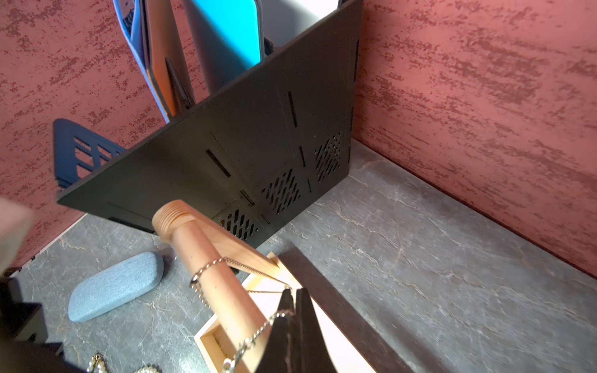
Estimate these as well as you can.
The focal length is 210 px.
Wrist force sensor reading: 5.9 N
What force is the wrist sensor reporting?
It reports 5.9 N.
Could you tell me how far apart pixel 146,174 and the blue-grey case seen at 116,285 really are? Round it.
roughly 0.32 m
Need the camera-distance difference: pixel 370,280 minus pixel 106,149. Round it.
roughly 0.12 m
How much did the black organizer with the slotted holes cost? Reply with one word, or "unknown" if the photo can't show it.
Unknown
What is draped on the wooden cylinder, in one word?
Chain
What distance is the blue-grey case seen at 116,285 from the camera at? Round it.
roughly 0.34 m
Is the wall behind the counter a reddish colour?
Yes, the wall is a reddish colour.
